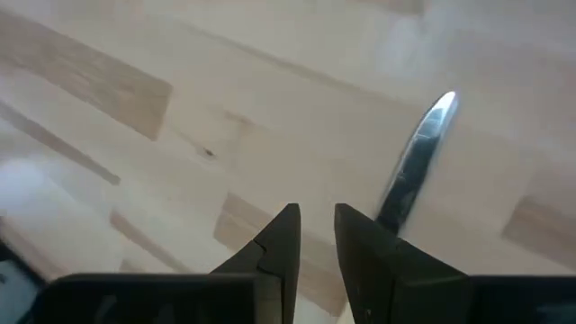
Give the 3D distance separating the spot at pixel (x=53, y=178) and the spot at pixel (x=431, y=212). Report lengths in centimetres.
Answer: 34.0 cm
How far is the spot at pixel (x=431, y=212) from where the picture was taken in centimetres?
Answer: 15.6 cm
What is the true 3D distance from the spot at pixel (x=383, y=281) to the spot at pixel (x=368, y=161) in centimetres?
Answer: 11.1 cm
